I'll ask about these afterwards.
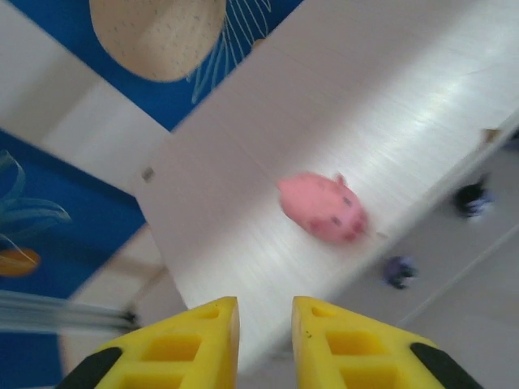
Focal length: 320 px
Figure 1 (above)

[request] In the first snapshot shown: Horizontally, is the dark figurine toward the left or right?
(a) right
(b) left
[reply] a
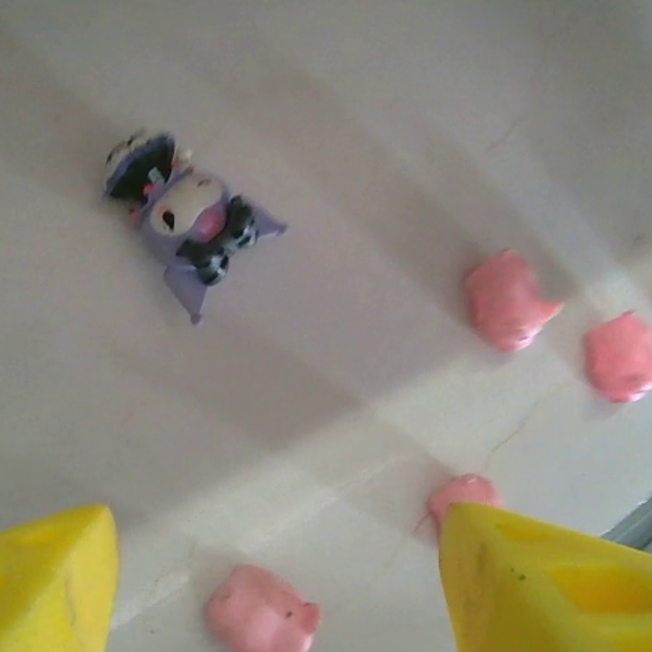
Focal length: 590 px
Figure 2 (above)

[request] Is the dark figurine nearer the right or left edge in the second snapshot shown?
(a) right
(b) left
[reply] b
